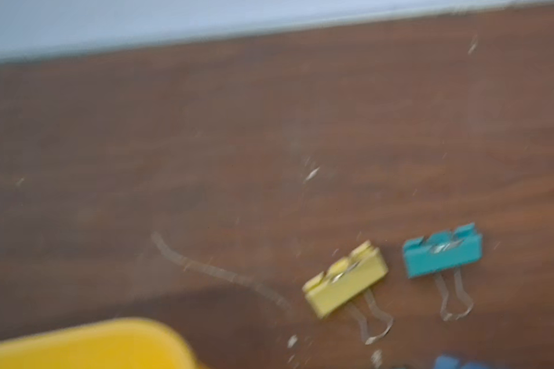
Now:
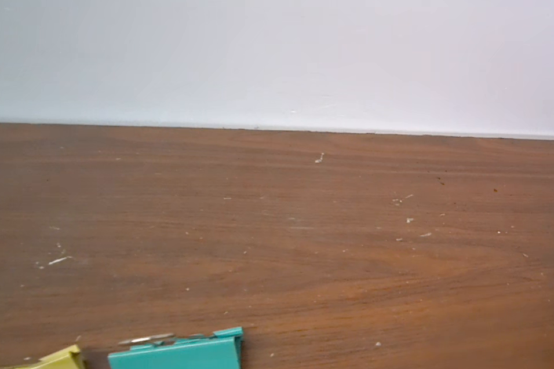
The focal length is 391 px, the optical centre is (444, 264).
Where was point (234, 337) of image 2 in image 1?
[473, 234]
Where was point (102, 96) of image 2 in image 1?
[274, 4]
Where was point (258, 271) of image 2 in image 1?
[461, 174]
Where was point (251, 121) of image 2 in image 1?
[400, 9]
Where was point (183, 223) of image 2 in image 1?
[384, 131]
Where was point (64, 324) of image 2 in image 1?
[344, 225]
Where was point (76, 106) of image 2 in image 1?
[254, 18]
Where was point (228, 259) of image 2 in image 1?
[433, 163]
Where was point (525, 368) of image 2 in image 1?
out of view
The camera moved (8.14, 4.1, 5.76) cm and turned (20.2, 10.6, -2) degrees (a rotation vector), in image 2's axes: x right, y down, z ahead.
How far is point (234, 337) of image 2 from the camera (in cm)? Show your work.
In image 1: (473, 234)
Lens distortion: small
With the camera's turn undone = (473, 234) rotated by (-20.2, -10.6, 2) degrees = (398, 375)
Disparity in x = 398 - 234 = 164 px
Pixels from centre = 398 - 444 = -46 px
Depth = (focal length · move right - pixels from centre · move ahead) / disparity = (391 · 8.14 - (-46) · 5.76) / 164 = (3182.74 - (-264.96)) / 164 = 3447.7 / 164 = 21.0 cm
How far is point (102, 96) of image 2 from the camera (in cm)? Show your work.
In image 1: (274, 4)
Lens distortion: small, but non-square pixels can throw off triangulation
Estimated depth ≈ 38.2 cm
